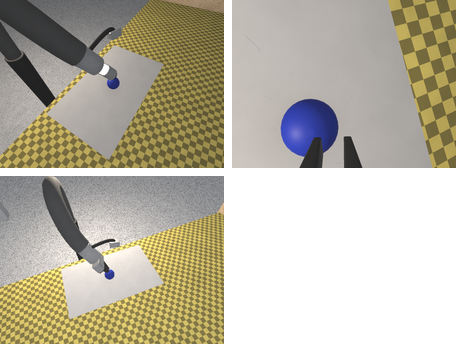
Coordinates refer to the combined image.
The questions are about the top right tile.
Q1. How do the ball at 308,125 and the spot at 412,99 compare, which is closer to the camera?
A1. the ball at 308,125

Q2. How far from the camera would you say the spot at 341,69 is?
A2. roughly 8.5 inches

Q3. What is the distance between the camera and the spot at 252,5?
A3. roughly 7.5 inches

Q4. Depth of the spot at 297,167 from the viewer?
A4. roughly 7.8 inches

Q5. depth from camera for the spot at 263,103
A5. roughly 7.5 inches

